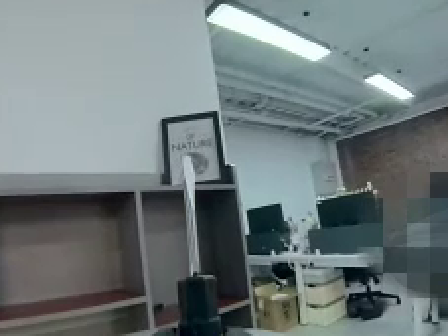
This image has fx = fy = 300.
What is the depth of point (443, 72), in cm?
337.5
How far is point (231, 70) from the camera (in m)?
3.072
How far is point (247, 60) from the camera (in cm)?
312.4
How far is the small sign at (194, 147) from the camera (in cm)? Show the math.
Actual span: about 14.8 cm
Edges: (164, 150), (221, 145)
Apparent span = sqrt((221 - 164)^2 + (150 - 145)^2) = 57 px
Distance from the camera = focal length * actual span / apparent span = 300 * 14.8 / 57 = 77.9 cm
